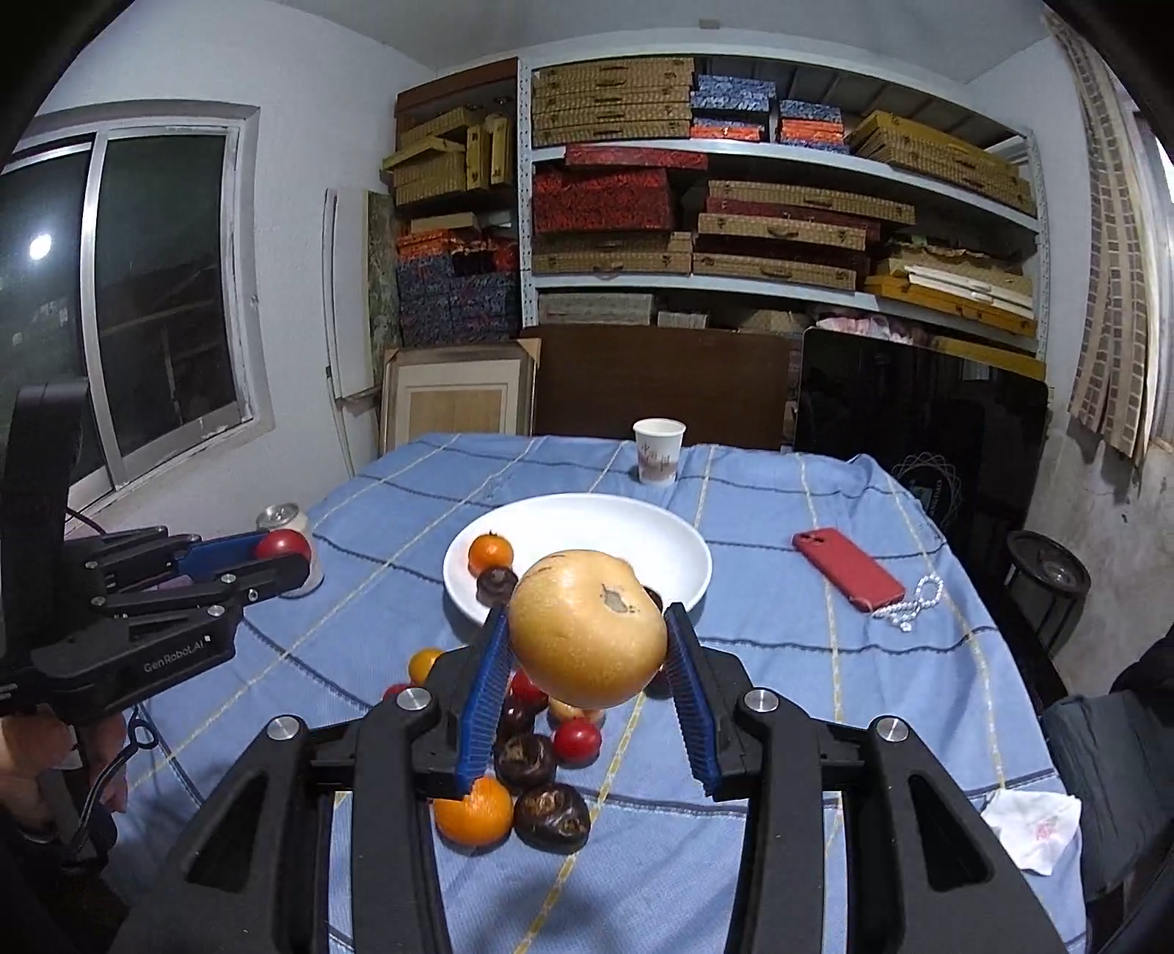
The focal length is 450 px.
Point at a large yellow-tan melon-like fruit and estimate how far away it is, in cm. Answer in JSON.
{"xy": [587, 627], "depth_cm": 9.8}
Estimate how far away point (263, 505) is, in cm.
123.1
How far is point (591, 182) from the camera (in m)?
1.116
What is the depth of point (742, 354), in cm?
129.9
